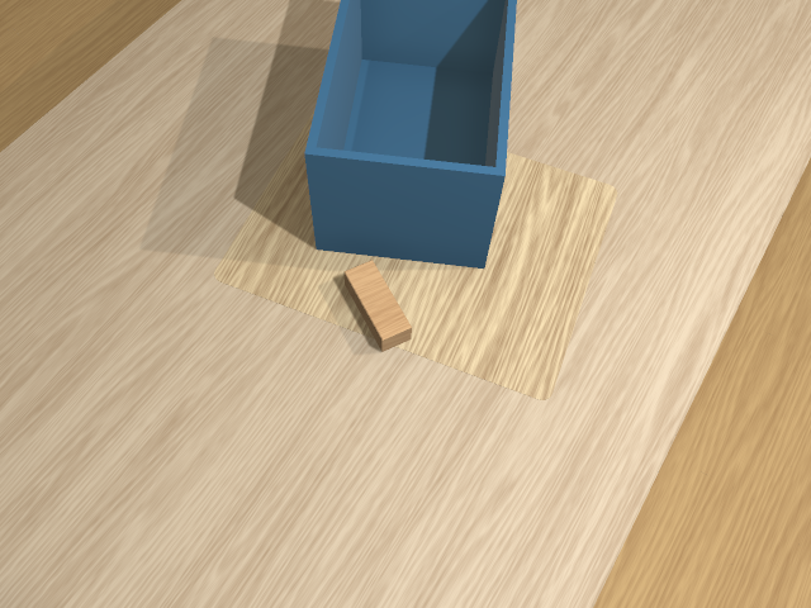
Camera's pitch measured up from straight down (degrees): 30
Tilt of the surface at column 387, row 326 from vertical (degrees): 90
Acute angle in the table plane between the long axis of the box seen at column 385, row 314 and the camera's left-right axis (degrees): 63
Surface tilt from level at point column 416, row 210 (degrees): 90
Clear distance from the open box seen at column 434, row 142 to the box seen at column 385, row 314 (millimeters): 19
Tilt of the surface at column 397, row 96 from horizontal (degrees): 0
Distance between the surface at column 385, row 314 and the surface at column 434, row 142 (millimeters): 221
